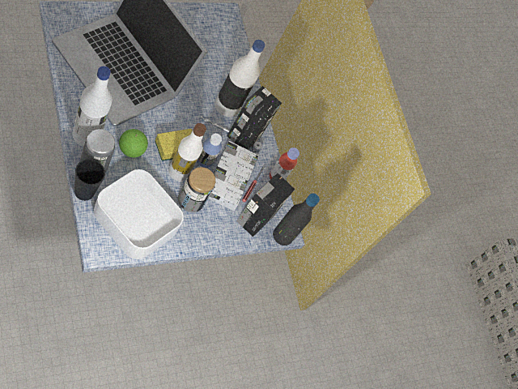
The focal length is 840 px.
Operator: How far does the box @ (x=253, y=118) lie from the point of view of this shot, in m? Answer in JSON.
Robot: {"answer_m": 2.26}
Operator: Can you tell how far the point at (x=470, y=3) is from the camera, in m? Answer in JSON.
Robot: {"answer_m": 3.90}
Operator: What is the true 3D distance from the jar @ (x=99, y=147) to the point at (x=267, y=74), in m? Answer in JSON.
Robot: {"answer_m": 1.06}
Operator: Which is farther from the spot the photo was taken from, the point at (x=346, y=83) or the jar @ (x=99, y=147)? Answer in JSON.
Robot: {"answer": "point at (x=346, y=83)"}
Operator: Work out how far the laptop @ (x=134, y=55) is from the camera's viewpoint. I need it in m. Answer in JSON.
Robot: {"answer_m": 2.40}
